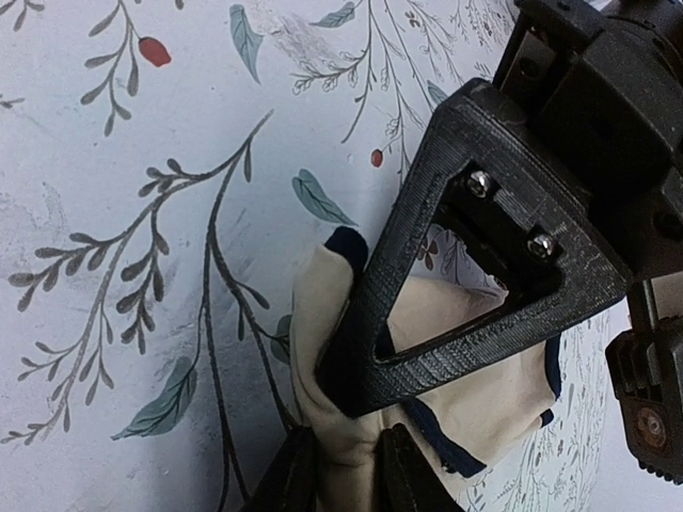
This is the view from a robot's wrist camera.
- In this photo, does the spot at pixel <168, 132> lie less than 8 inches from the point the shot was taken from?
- Yes.
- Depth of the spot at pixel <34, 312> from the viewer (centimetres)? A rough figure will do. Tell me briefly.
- The spot at pixel <34, 312> sits 6 centimetres from the camera.
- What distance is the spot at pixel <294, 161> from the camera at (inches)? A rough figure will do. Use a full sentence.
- Seen from the camera, the spot at pixel <294, 161> lies at a depth of 4 inches.
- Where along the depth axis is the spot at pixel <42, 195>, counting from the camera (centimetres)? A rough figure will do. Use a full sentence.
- The distance between the lens and the spot at pixel <42, 195> is 6 centimetres.
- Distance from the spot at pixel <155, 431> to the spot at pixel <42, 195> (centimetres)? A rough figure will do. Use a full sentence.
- Taking depth into account, the spot at pixel <42, 195> and the spot at pixel <155, 431> are 6 centimetres apart.
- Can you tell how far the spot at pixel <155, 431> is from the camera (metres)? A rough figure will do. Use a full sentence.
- The distance from the camera to the spot at pixel <155, 431> is 0.07 metres.
